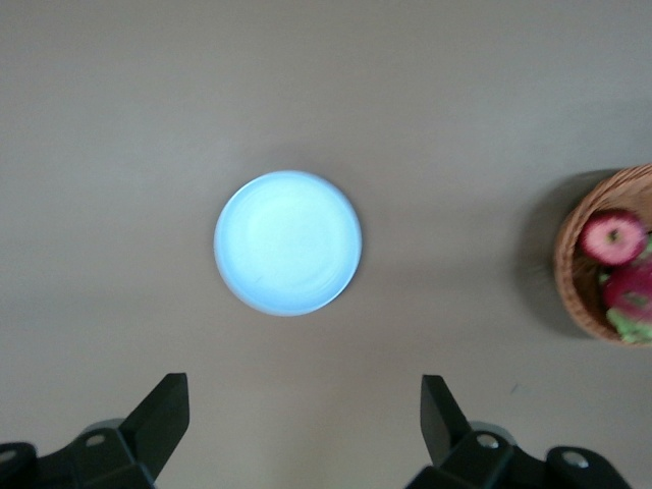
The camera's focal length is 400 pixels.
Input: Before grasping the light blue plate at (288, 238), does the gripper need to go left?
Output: yes
